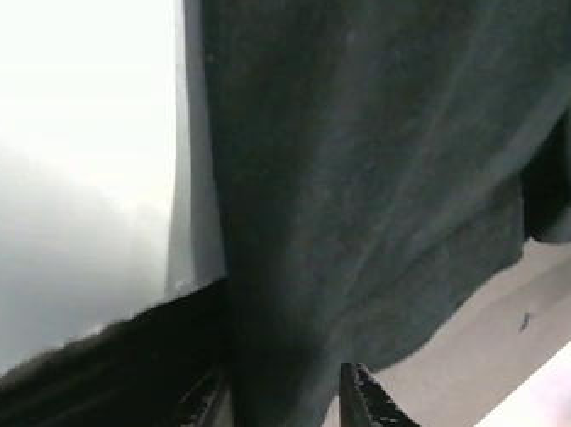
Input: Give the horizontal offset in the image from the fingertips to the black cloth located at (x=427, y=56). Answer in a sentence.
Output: The lateral shift required before the jaws line up with the black cloth is 1.2 inches right.
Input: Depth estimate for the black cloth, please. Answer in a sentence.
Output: Looking through the camera, the black cloth is about 5.2 inches away.
